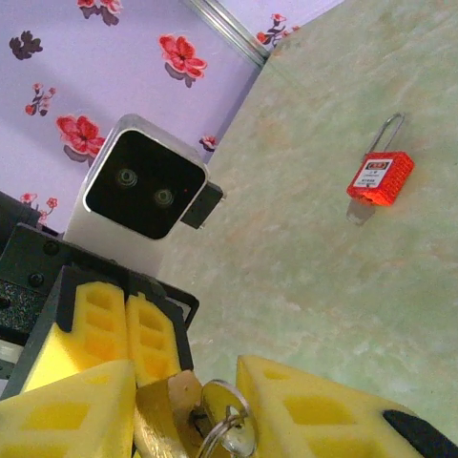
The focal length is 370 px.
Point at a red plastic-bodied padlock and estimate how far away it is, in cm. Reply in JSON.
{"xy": [383, 174], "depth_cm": 32.4}
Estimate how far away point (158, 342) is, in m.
0.137
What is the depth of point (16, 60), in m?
0.680
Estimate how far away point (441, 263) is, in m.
0.263
